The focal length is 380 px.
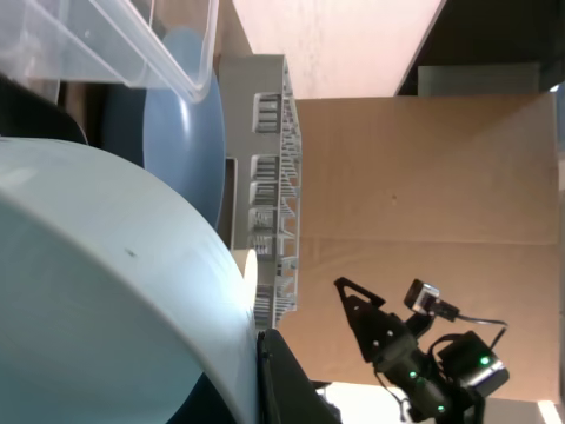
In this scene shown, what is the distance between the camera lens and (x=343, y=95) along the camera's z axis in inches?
43.93

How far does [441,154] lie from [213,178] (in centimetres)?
86.6

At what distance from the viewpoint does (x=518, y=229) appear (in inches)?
42.53

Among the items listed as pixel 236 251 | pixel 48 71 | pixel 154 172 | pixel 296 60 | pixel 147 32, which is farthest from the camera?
pixel 296 60

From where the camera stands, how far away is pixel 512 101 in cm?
110.1

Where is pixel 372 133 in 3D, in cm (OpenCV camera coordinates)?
(25.6, -22.5, 112.8)

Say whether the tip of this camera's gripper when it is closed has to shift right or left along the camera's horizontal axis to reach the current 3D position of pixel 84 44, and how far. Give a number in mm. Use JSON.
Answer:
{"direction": "left", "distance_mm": 65}

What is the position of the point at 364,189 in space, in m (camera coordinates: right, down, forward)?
(0.230, -0.066, 1.120)

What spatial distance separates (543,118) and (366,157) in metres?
0.474

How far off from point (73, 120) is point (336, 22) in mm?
676

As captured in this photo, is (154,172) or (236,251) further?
(236,251)

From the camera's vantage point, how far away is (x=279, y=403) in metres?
0.061

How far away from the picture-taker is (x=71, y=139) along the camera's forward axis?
0.608ft

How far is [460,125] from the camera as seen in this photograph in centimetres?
110.8

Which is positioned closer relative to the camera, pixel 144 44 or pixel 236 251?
pixel 144 44

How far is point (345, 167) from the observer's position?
112.8 cm

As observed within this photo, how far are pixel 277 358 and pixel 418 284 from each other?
50.6 cm

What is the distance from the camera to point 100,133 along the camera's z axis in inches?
10.29

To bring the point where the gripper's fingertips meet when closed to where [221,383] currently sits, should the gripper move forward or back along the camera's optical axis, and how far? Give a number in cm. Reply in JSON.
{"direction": "back", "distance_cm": 3.5}

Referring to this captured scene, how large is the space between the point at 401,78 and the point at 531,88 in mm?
411

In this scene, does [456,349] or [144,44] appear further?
[456,349]

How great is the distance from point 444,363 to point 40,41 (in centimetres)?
56.2

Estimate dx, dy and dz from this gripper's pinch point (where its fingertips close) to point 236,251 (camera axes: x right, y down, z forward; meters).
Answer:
(-0.042, 0.009, 0.319)

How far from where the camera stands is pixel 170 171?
1.275ft

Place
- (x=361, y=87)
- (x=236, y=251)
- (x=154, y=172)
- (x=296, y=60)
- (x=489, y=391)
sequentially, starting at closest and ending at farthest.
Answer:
(x=154, y=172) < (x=236, y=251) < (x=489, y=391) < (x=296, y=60) < (x=361, y=87)

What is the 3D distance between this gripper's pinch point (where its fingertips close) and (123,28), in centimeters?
10.6

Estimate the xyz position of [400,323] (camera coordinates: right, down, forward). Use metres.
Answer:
(0.142, 0.135, 0.476)
